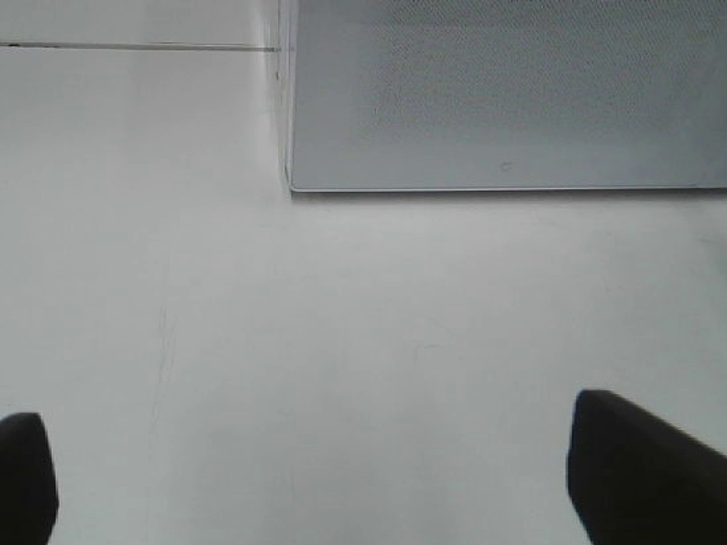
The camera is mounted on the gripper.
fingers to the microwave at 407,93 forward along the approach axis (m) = 0.415
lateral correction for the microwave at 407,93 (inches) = 3.0 to the right
